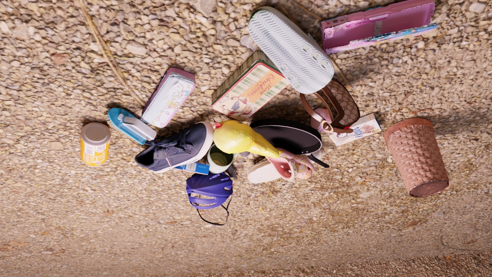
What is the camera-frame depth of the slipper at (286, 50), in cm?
78.0
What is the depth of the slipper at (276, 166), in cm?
123.5
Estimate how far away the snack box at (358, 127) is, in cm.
111.5
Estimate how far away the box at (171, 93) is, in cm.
91.6
